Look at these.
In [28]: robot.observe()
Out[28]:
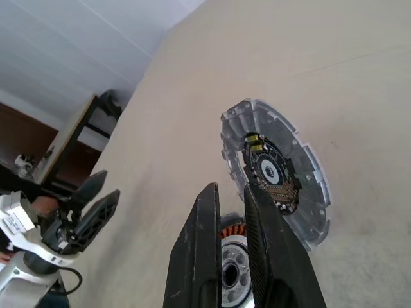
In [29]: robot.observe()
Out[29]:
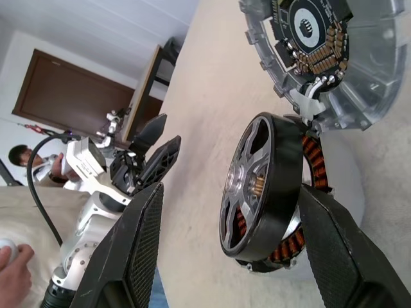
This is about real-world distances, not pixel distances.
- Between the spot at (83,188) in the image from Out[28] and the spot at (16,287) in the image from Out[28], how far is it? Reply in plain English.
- Best guess: 13.3 cm.
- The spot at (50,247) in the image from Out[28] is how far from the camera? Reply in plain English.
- The depth is 29.8 cm.
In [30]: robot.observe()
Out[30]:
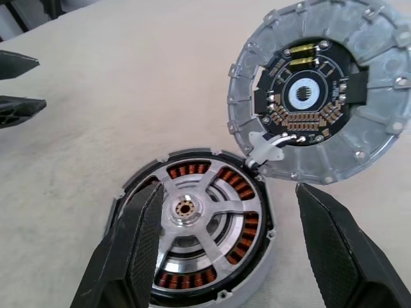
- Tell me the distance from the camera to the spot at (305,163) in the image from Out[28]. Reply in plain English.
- 10.8 cm.
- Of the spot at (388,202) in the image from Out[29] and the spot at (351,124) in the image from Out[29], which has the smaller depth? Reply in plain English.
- The closer one is the spot at (351,124) in the image from Out[29].
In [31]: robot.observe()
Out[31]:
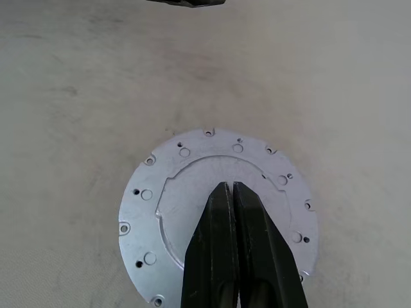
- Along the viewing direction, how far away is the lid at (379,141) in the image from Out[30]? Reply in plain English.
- 9.5 cm.
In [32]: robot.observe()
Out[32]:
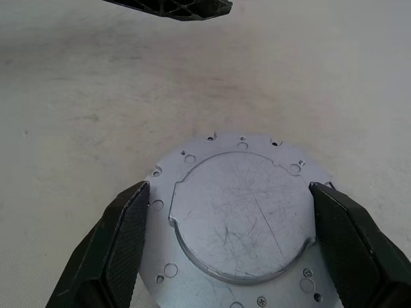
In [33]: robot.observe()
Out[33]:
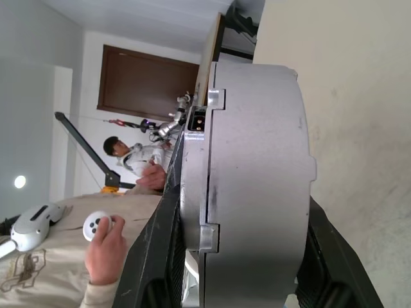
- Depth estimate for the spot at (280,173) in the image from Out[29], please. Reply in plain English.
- About 9.9 cm from the camera.
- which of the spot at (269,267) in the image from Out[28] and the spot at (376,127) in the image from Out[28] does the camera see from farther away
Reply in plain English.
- The more distant is the spot at (376,127) in the image from Out[28].
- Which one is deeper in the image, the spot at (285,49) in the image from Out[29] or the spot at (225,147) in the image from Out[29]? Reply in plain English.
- The spot at (225,147) in the image from Out[29] is farther.
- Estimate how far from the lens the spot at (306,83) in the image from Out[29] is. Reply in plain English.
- 12.1 cm.
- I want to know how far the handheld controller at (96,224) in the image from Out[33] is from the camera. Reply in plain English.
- Around 47.2 cm.
